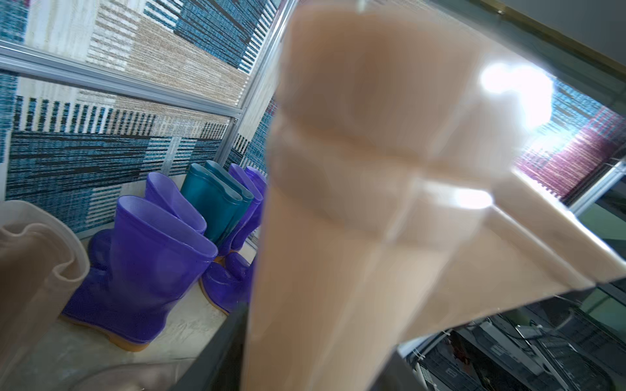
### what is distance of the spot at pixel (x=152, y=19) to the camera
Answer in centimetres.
43.1

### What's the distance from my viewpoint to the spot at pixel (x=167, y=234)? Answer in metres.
0.340

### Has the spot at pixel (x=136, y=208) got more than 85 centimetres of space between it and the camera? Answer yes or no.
No.

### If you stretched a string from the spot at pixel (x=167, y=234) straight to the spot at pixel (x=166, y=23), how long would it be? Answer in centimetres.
41.6

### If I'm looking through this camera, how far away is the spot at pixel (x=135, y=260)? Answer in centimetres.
35.0

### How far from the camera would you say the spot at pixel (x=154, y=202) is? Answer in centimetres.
40.0

